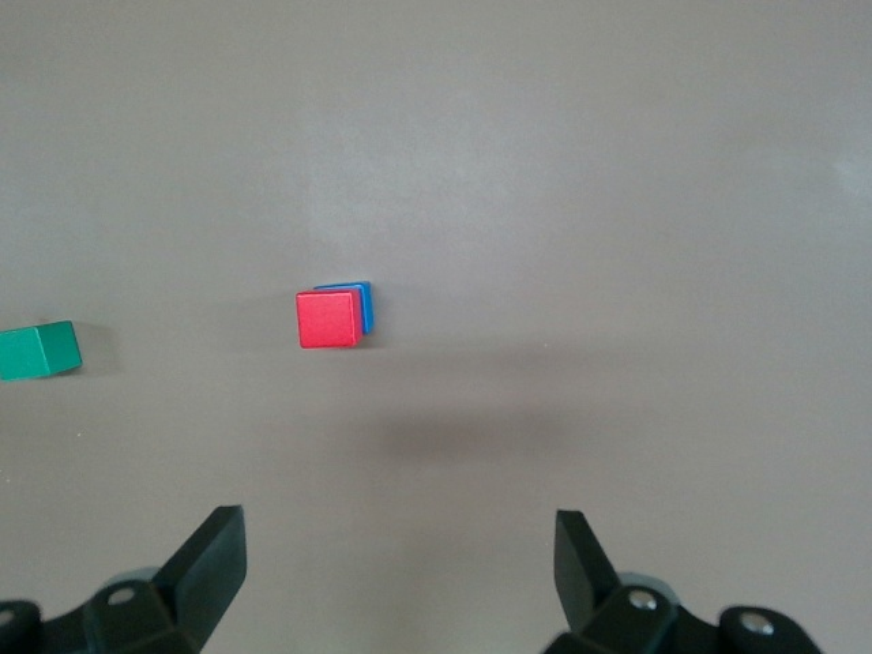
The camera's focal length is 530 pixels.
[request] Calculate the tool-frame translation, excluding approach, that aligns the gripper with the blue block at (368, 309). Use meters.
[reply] left: 0.057, up: 0.036
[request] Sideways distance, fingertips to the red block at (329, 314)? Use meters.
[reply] left: 0.082
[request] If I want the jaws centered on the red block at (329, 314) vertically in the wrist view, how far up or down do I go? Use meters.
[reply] up: 0.039
